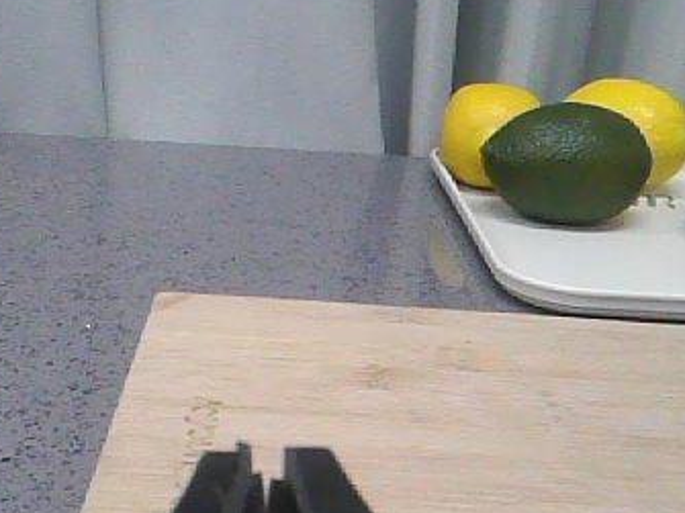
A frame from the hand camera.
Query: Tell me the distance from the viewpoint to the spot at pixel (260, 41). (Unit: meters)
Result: 0.674 meters
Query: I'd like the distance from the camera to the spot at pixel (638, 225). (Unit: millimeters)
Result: 574 millimeters
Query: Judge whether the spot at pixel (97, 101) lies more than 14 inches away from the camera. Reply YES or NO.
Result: YES
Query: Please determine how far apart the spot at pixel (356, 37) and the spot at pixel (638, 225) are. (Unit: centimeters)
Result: 22.7 centimeters
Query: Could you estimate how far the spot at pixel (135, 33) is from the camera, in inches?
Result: 26.2 inches
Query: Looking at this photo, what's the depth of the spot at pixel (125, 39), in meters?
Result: 0.667 meters
